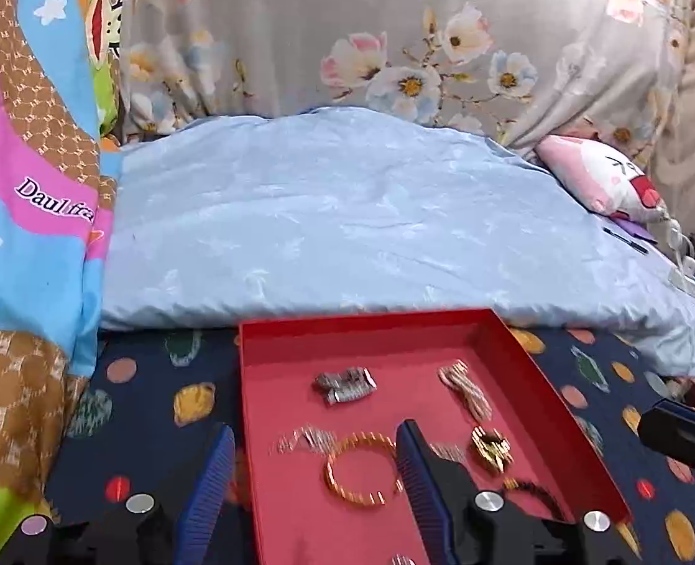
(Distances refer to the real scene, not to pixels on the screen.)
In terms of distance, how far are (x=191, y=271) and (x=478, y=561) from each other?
36.3 centimetres

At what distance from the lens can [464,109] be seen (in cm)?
105.0

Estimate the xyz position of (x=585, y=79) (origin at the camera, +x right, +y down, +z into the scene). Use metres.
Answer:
(0.755, -0.657, 0.910)

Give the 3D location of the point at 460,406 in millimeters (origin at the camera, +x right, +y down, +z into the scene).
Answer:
(100, 105, 310)

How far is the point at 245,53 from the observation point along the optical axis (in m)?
0.86

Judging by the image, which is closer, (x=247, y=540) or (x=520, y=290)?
(x=247, y=540)

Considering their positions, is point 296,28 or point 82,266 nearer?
point 82,266

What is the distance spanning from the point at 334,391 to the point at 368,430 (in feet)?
0.14

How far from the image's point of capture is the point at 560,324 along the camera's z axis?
0.43 m

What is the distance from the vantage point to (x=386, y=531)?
20.7cm

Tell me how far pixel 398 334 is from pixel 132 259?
0.29 m

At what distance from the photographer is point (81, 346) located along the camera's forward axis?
27.6 cm

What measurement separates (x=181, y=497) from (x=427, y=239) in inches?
18.20

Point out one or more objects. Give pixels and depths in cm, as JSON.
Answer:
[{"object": "red tray", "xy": [549, 397], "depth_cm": 27.3}, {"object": "light blue pillow", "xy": [375, 236], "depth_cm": 48.5}, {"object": "pink plush toy", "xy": [605, 173], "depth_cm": 86.8}, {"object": "dark planet-print sheet", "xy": [139, 422], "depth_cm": 25.2}]

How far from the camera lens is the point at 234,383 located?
301 millimetres

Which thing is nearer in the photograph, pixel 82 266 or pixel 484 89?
pixel 82 266

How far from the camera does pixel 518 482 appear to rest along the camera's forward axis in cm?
24.2

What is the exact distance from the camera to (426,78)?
978 millimetres
